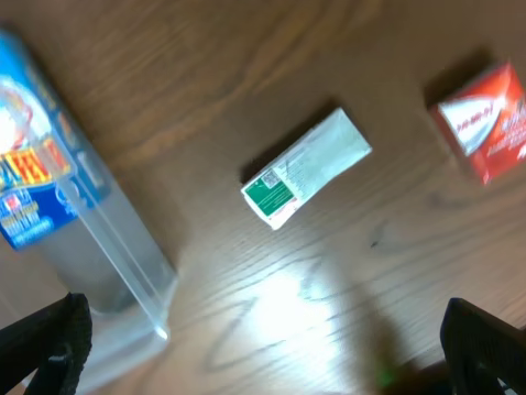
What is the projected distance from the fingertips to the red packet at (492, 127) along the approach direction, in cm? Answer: Around 24.6 centimetres.
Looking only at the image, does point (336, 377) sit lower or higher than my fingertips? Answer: Lower.
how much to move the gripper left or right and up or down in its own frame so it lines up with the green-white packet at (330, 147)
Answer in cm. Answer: Right 5.8 centimetres; down 2.5 centimetres.
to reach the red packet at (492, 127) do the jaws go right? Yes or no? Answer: Yes.
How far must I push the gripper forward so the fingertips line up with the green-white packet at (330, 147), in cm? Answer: Around 24.4 centimetres.
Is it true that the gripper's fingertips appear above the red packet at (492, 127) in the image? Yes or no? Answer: No.
